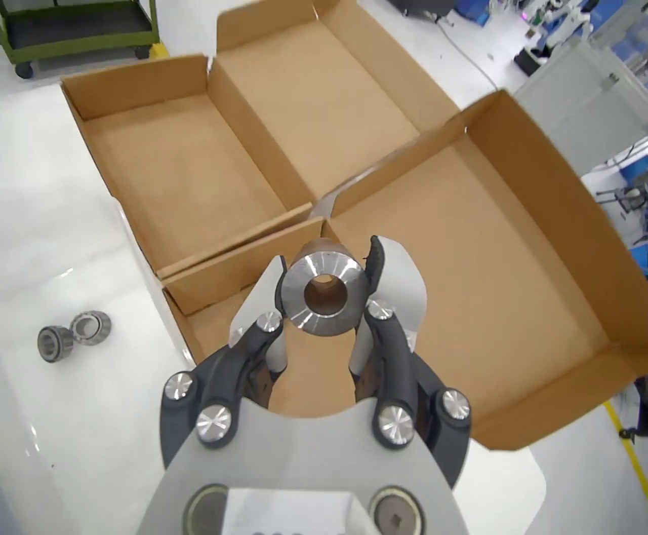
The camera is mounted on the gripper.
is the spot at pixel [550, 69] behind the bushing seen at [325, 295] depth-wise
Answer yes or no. yes
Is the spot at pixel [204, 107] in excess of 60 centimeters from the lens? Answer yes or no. no
